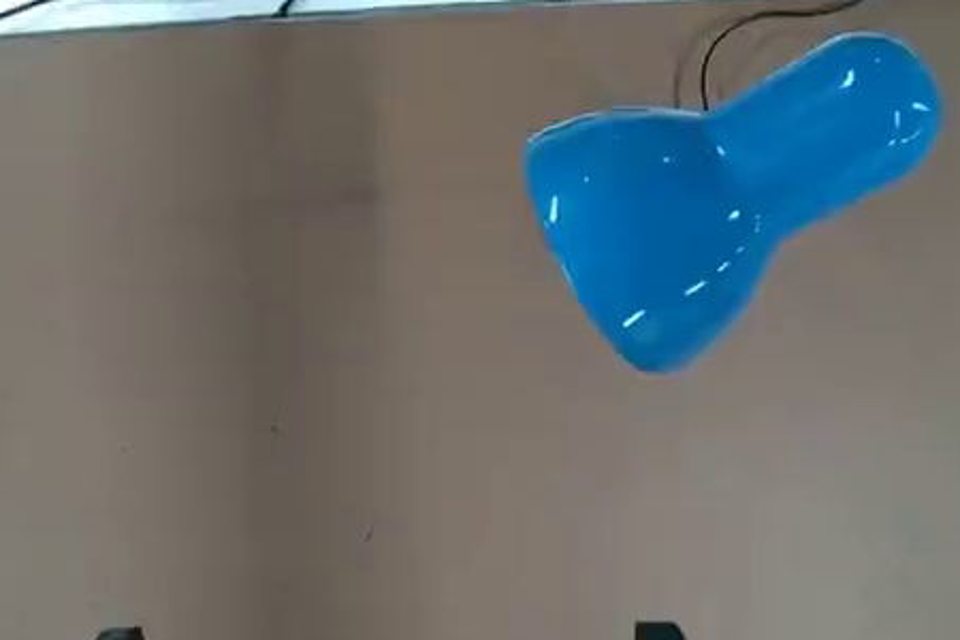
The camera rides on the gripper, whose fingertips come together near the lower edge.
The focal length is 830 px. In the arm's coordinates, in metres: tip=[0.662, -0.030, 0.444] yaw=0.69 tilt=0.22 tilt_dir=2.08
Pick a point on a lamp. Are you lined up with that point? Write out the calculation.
Lamp: at (666, 208)
Going straight down, the gripper lands at: (410, 477)
Offset right in the picture ≈ 0.090 m
Offset up in the picture ≈ 0.112 m
Picture right, in the arm's axes = (cos(yaw), sin(yaw)) = (cos(0.69), sin(0.69)) = (0.771, 0.637)
Picture up, in the arm's axes = (-sin(yaw), cos(yaw)) = (-0.637, 0.771)
Move = offset right × picture right + offset up × picture up = 0.090 × (0.771, 0.637) + 0.112 × (-0.637, 0.771) = (-0.002, 0.144) m
Goal = tip + move = (0.662, -0.030) + (-0.002, 0.144) = (0.660, 0.114) m
Length of the move = √((-0.002)² + 0.144²) = 0.144 m
Lined up (within 0.02 m)? 0.144 ≥ 0.02, so no
